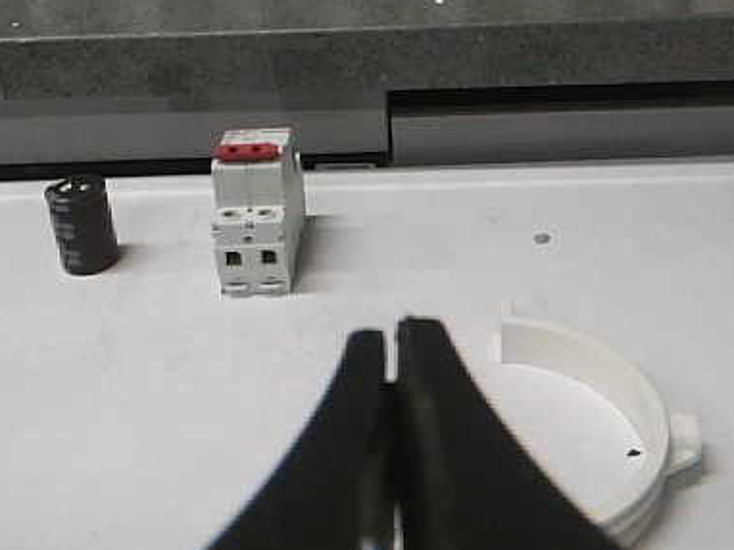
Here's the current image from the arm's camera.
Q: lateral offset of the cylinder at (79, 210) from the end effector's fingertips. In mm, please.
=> 163 millimetres left to line up with the cylinder at (79, 210).
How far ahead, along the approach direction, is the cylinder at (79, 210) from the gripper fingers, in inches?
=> 13.5 inches ahead.
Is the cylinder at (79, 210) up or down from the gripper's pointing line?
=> In the gripper's frame, the vertical direction toward the cylinder at (79, 210) is down.
